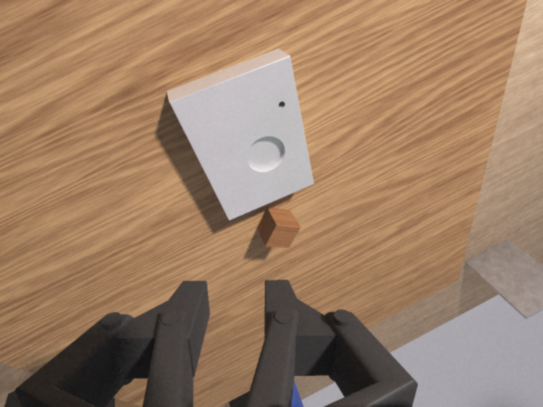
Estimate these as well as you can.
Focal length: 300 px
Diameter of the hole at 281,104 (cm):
0.6 centimeters
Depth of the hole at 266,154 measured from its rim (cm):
0.5 centimeters
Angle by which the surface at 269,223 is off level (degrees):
90 deg
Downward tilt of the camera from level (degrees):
47 deg
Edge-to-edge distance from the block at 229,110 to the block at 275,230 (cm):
3.0 centimeters
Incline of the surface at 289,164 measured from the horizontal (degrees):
0 deg
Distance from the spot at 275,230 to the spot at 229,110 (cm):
15.5 centimeters
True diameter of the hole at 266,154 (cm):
4.0 centimeters
